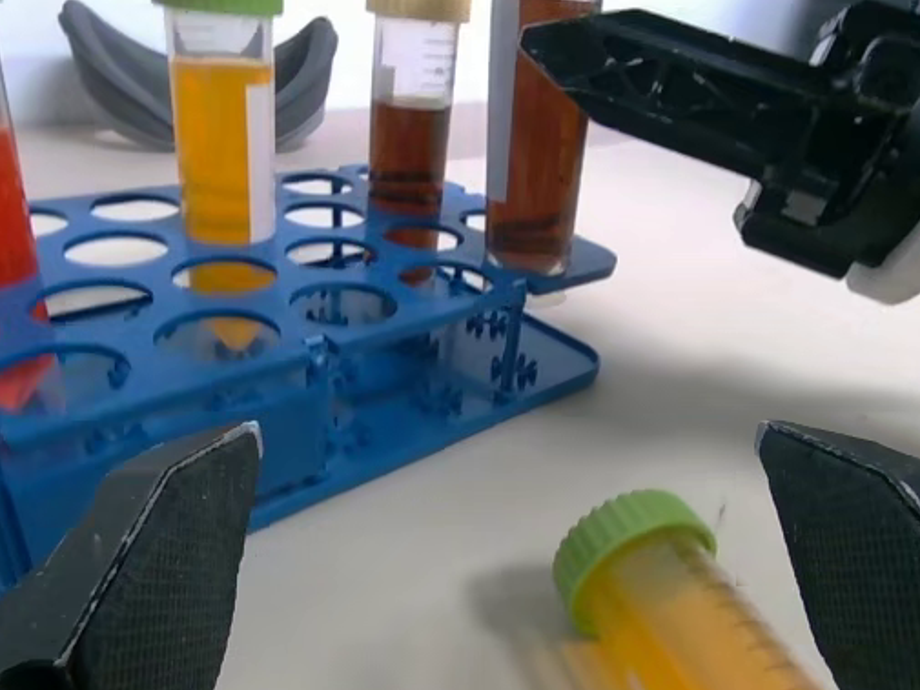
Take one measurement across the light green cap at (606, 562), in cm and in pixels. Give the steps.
Real span ≈ 3.4 cm
Endpoints: (559, 595), (687, 507)
Span in pixels = √((687 − 559)² + (595 − 507)²) = 155 px
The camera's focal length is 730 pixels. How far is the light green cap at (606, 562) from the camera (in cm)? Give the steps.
Depth = focal length × real span ÷ span in pixels = 730 × 3.4 ÷ 155 = 16.0 cm
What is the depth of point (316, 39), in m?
0.531
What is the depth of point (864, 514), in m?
0.077
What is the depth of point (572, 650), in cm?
15.9
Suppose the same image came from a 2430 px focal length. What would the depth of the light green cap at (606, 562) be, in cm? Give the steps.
Depth = focal length × real span ÷ span in pixels = 2430 × 3.4 ÷ 155 = 53.3 cm
